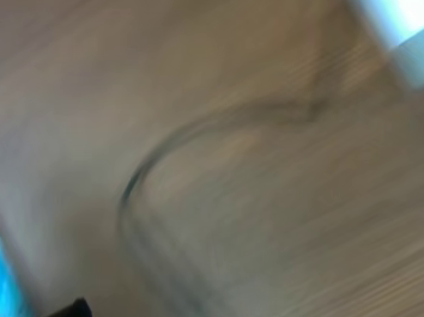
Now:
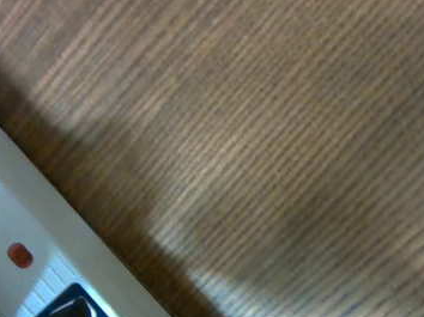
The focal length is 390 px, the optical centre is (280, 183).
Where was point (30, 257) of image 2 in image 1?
out of view
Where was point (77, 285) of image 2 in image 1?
out of view
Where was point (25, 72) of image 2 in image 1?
out of view
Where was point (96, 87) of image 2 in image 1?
out of view
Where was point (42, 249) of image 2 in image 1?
out of view
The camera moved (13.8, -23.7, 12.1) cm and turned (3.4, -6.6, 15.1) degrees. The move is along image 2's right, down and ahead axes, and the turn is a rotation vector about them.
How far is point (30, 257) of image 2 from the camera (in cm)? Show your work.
Match in image 1: out of view, so can't triangulate
Depth by eye ≈ 10.6 cm
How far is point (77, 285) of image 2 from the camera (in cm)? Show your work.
Match in image 1: out of view, so can't triangulate
Depth by eye ≈ 10.6 cm
